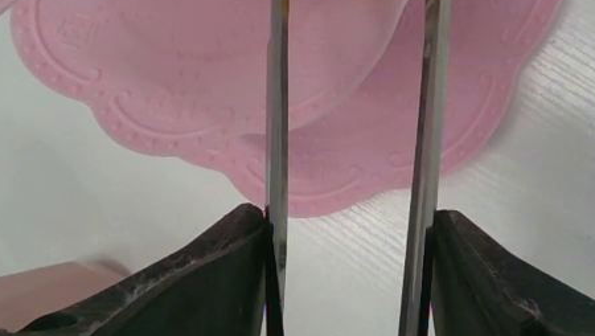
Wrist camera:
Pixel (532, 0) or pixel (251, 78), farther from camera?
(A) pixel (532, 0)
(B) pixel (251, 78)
A
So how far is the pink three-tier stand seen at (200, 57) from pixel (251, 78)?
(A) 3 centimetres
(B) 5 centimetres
A
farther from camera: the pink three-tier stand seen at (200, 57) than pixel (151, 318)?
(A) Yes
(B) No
A
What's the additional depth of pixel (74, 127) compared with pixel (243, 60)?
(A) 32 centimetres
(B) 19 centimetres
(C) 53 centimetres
B
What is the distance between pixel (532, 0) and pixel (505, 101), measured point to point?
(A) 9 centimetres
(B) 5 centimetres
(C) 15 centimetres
B
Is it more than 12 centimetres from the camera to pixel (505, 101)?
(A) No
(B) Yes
B
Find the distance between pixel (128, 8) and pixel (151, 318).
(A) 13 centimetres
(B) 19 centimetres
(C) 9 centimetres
B
